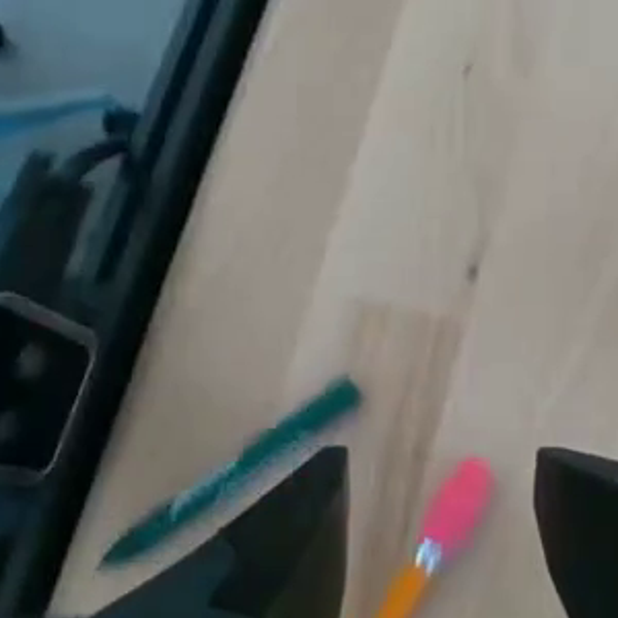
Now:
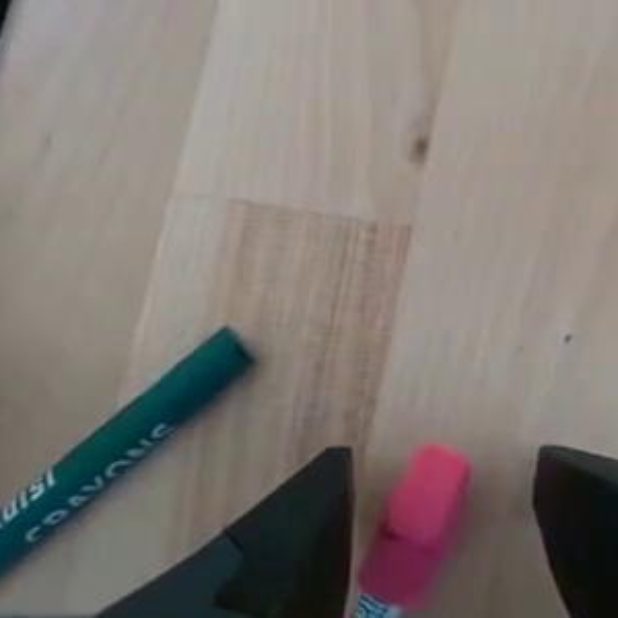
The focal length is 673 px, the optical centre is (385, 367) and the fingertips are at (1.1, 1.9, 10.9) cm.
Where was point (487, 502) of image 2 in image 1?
[503, 500]
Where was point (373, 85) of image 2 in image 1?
[446, 234]
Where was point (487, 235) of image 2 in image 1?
[509, 329]
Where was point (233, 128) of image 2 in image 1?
[358, 258]
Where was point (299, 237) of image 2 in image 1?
[393, 324]
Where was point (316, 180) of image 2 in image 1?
[405, 287]
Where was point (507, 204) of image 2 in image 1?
[523, 312]
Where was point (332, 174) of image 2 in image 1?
[416, 284]
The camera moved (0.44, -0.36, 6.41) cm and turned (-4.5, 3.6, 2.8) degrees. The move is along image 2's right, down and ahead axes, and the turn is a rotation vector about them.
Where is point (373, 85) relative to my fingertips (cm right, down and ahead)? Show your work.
Match in image 1: (446, 234)
Lens distortion: small
With the camera's turn undone = (446, 234) rotated by (4.5, -3.6, -2.8) degrees = (396, 177)
Shift in y = 177 - 85 = 92 px
Pixels from centre = 177 - 367 = -190 px
Depth = (focal length * move down - pixels from centre * move ahead) / shift = (673 * (-0.36) - (-190) * 6.41) / 92 = (-242.28 - (-1217.9)) / 92 = 975.62 / 92 = 10.6 cm
Right of the camera = (x - centre x) * depth / focal length = (373 - 385) * 10.6 / 673 = -0.2 cm
Down from the camera = (y - centre y) * depth / focal length = (85 - 367) * 10.6 / 673 = -4.4 cm
Offset = (right, down, depth) - fingertips = (-0.2, -4.4, 10.6) - (1.1, 1.9, 10.9) = (-1.3, -6.3, -0.3) cm
Would the fingertips close on that exact spot? no
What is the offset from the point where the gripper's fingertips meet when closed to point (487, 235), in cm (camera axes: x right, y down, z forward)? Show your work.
Match in image 1: (509, 329)
Lens distortion: small
With the camera's turn undone = (509, 329) rotated by (4.5, -3.6, -2.8) degrees = (463, 271)
Shift in y = 271 - 235 = 36 px
Pixels from centre = 271 - 367 = -96 px
Depth = (focal length * move down - pixels from centre * move ahead) / shift = (673 * (-0.36) - (-96) * 6.41) / 36 = (-242.28 - (-615.36)) / 36 = 373.08 / 36 = 10.4 cm
Right of the camera = (x - centre x) * depth / focal length = (487 - 385) * 10.4 / 673 = 1.6 cm
Down from the camera = (y - centre y) * depth / focal length = (235 - 367) * 10.4 / 673 = -2.0 cm
Offset = (right, down, depth) - fingertips = (1.6, -2.0, 10.4) - (1.1, 1.9, 10.9) = (0.5, -3.9, -0.5) cm
Would the fingertips close on that exact spot? no
